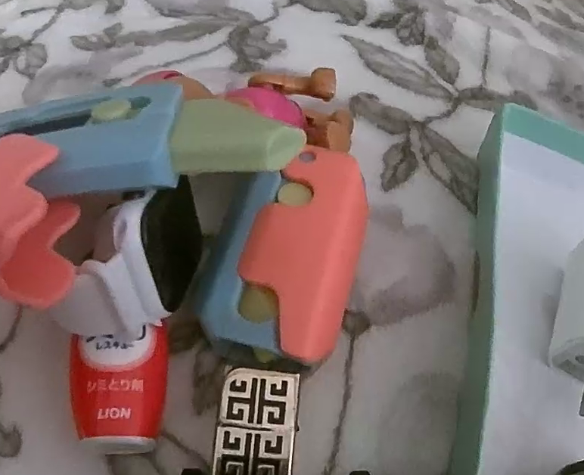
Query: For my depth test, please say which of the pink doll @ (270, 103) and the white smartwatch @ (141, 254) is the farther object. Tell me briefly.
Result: That's the pink doll.
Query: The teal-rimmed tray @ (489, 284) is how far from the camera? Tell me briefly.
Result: The depth is 4.7 inches.
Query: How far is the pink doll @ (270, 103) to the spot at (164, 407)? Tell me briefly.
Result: 3.8 inches or so.
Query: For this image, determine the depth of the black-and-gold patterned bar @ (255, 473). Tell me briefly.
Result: Depth: 3.8 inches.
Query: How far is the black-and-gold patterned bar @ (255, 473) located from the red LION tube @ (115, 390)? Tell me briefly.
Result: About 1.6 inches.
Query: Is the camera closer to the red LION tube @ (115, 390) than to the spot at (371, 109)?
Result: yes
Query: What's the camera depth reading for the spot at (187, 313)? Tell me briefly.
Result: Roughly 5.4 inches from the viewpoint.
